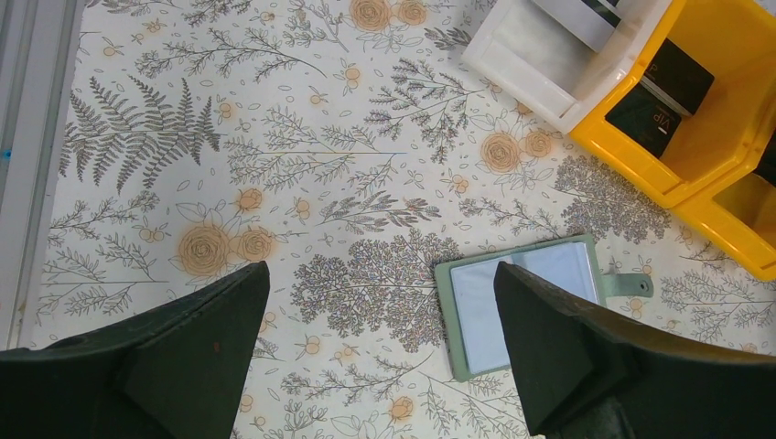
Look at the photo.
<question>Measure the sideways offset of the yellow bin at (720, 29) from the jaws. Use centimeters. Roughly is fine. Return JSON. Count left as positive.</question>
<answer>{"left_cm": -32}</answer>
<question>can u tell if the dark card at (677, 75) is left or right of gripper
Return JSON.</question>
<answer>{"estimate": "right"}</answer>
<question>Question for the scene: gripper goes 10 centimetres ahead in its facing direction — is the yellow bin at (720, 29) still beyond it? Return JSON.</question>
<answer>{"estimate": true}</answer>
<question>What forward advance puts the fingertips level with the dark card at (677, 75) in centimeters? Roughly is fine. Return JSON.</question>
<answer>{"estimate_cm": 30}</answer>
